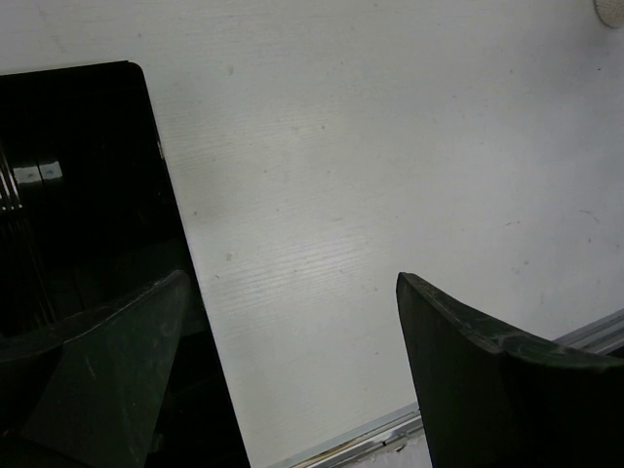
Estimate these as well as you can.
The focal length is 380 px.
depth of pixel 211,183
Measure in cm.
31.1cm
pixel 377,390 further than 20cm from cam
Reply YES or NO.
YES
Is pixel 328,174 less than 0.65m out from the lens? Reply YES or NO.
YES
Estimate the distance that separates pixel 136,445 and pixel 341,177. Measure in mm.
276mm
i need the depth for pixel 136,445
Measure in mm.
107mm
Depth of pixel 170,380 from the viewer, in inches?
12.0in
